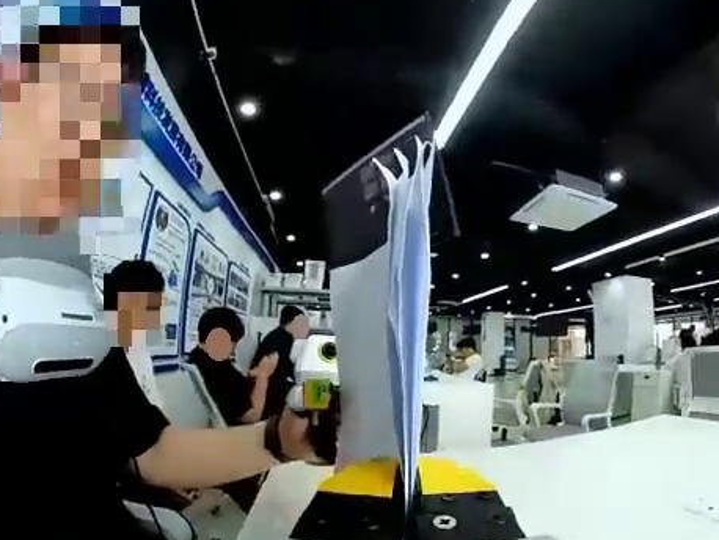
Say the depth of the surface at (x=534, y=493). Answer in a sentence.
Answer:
Measured from the camera, the surface at (x=534, y=493) is 0.256 m away.
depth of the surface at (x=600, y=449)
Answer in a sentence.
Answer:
By my estimate, the surface at (x=600, y=449) is 0.320 m from the camera.
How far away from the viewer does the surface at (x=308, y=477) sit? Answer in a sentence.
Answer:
The surface at (x=308, y=477) appears at a camera distance of 0.306 m.
